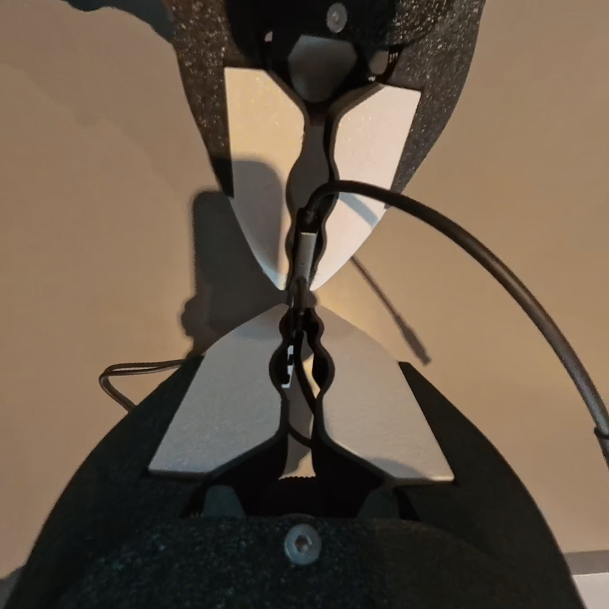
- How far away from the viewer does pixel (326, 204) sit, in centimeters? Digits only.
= 13.5
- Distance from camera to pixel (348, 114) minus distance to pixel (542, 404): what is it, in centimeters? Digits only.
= -15.2
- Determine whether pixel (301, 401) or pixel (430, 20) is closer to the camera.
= pixel (430, 20)
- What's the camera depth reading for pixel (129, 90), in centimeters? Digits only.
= 21.5
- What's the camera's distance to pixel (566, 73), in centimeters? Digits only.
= 25.6
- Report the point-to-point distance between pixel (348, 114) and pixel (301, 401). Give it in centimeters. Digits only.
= 18.9
